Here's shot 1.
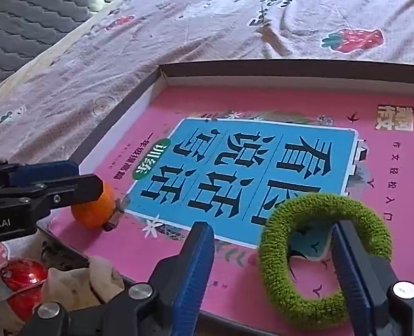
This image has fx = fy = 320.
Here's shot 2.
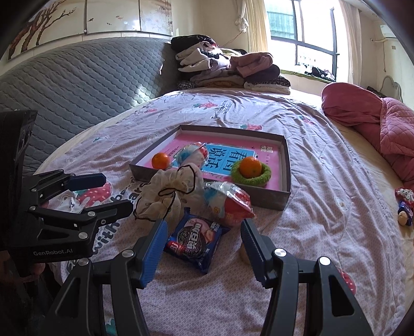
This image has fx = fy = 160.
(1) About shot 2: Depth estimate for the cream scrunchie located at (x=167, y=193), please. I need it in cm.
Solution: 22.0 cm
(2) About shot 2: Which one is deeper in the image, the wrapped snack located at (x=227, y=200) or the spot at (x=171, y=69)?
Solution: the spot at (x=171, y=69)
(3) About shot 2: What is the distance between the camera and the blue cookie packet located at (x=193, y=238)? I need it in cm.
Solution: 17.5 cm
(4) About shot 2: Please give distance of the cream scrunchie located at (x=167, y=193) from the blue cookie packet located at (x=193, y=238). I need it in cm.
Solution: 7.7 cm
